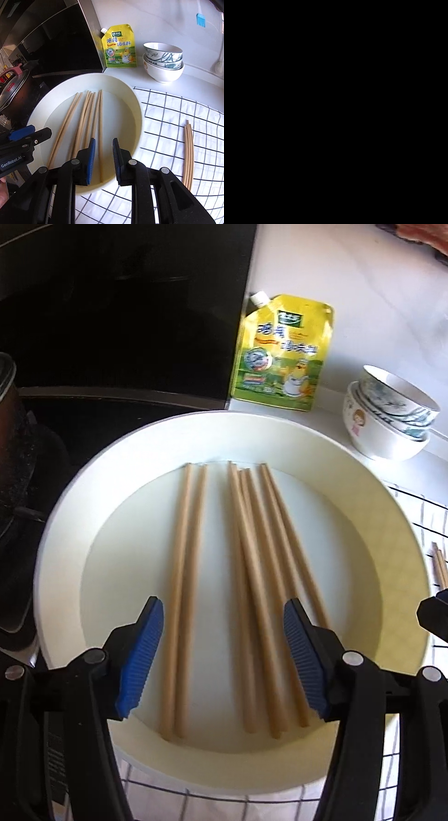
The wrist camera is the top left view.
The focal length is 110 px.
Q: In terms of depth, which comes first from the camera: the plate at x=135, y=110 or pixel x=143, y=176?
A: Pixel x=143, y=176
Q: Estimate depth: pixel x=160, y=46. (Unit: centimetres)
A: 26.9 centimetres
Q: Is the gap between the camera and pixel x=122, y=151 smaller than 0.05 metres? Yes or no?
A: No
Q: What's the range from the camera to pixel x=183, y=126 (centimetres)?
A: 22.1 centimetres
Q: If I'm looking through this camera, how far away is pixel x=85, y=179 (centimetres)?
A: 6.0 centimetres
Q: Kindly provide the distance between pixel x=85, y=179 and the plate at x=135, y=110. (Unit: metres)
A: 0.175 metres
